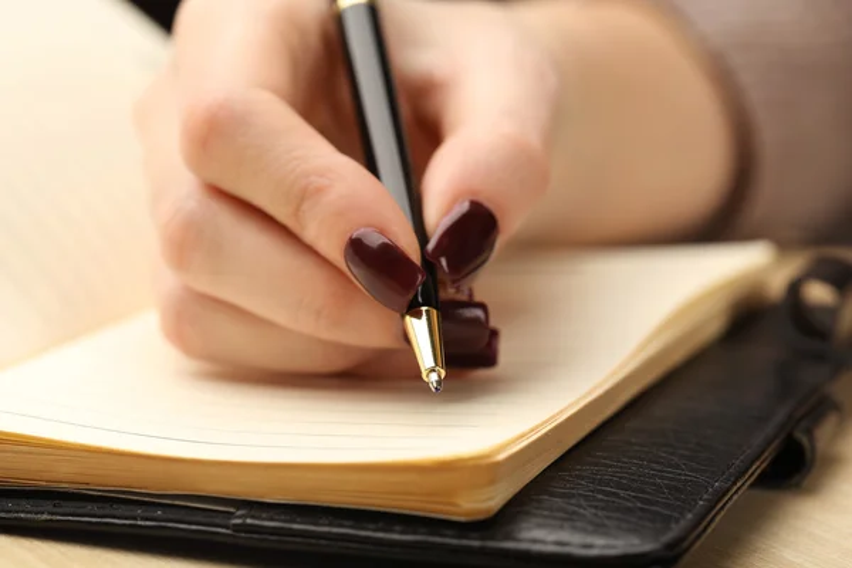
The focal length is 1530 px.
does the gold band on pen at [426, 344] sit further than 0.51 m away from the lens
Return a boolean.
false

does pixel [266, 111] sit further than 0.4 m away from the lens
Return a boolean.
false

does pixel [142, 429] sit further than 0.12 m away from the lens
Return a boolean.
true

does pixel [473, 57] sit further than 0.1 m away from the lens
Return a boolean.
true

does pixel [33, 243] sit further than 0.5 m away from the lens
Return a boolean.
false

Q: distance between pixel [473, 57] and the gold band on pen at [426, 344]?
That's roughly 0.087 m.

Please determine how far apart pixel [266, 111] and pixel [142, 429] are.
Roughly 0.061 m in a straight line.

